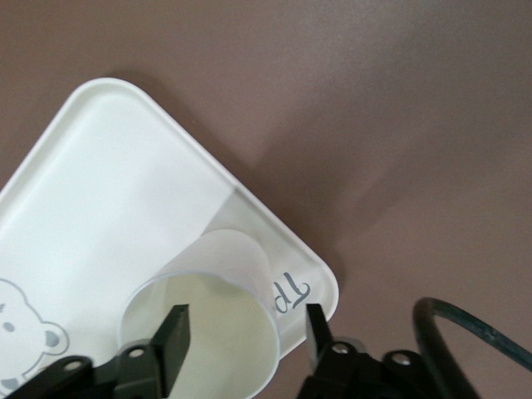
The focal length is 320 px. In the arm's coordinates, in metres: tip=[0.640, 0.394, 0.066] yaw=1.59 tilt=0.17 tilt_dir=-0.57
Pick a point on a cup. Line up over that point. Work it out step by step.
Cup: at (220, 276)
Where the gripper would land: (260, 260)
Error right in the picture ≈ -0.008 m
Error up in the picture ≈ 0.029 m (measured in the arm's xy plane; from this camera angle, the point appears below the landing spot)
Picture right, in the arm's axes = (cos(yaw), sin(yaw)) = (cos(1.59), sin(1.59)) = (-0.019, 1.000)
Picture up, in the arm's axes = (-sin(yaw), cos(yaw)) = (-1.000, -0.019)
Move = error right × picture right + error up × picture up = -0.008 × (-0.019, 1.000) + 0.029 × (-1.000, -0.019) = (-0.029, -0.009) m
Goal = tip + move = (0.640, 0.394) + (-0.029, -0.009) = (0.611, 0.385) m
Distance to move = √((-0.029)² + (-0.009)²) = 0.030 m
Lined up already (within 0.02 m)? 0.030 ≥ 0.02, so no
